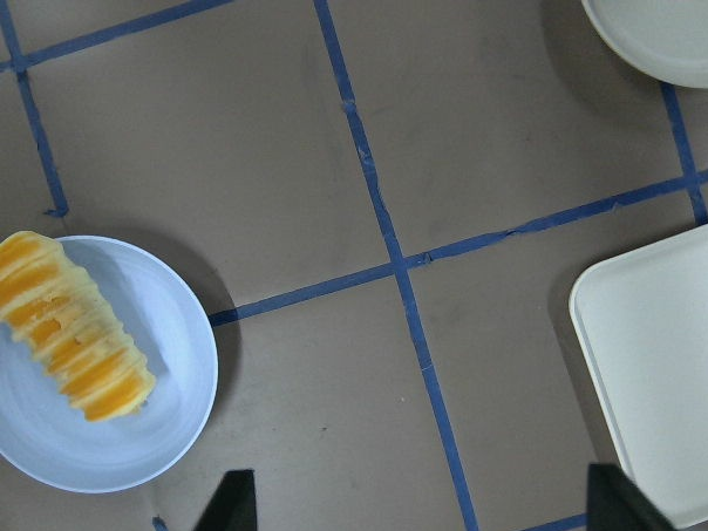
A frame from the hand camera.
Input: Under 70 centimetres from my fingertips to the bread?
Output: Yes.
Input: gripper to the white tray at (660,311) move?? left right up down fwd back
Answer in centimeters. Use a full sentence.
Output: The fingertips will meet the white tray at (660,311) after a gripper-frame move of 20.9 centimetres to the right, 1.0 centimetres up and 26.6 centimetres forward.
